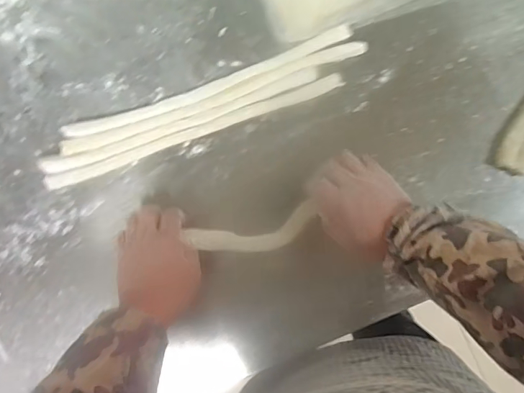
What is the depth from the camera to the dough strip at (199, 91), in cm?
55.5
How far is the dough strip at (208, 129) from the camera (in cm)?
55.8
